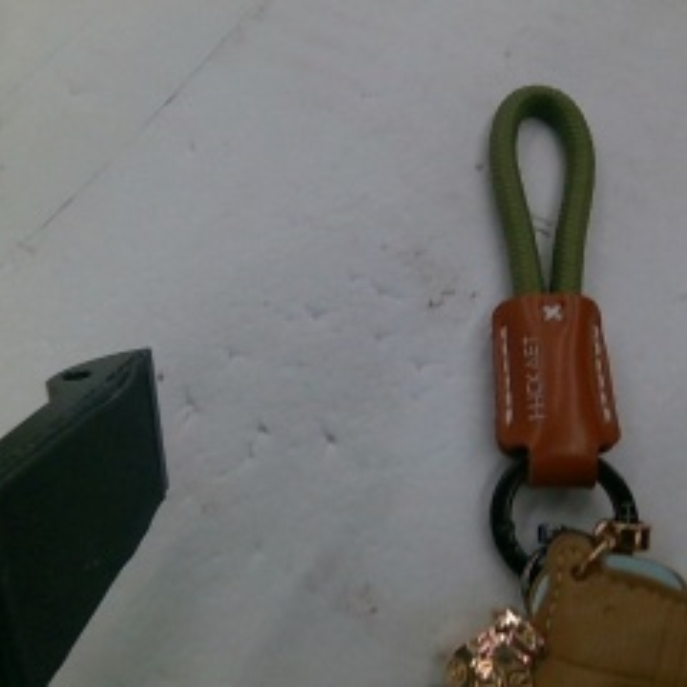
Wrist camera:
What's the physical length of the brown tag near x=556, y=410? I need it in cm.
3.9 centimeters.

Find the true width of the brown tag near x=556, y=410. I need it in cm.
2.3 centimeters.

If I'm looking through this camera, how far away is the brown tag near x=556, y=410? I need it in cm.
12.1 centimeters.

